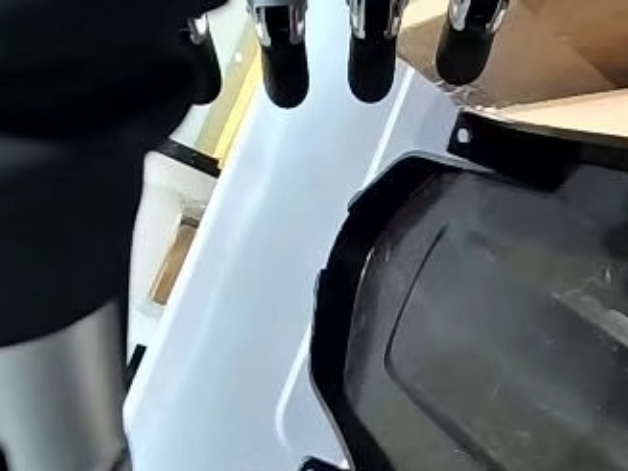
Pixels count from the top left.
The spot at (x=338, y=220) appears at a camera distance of 325 millimetres.
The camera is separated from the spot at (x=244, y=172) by 308 millimetres.
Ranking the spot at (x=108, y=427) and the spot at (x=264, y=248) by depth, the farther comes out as the spot at (x=264, y=248).
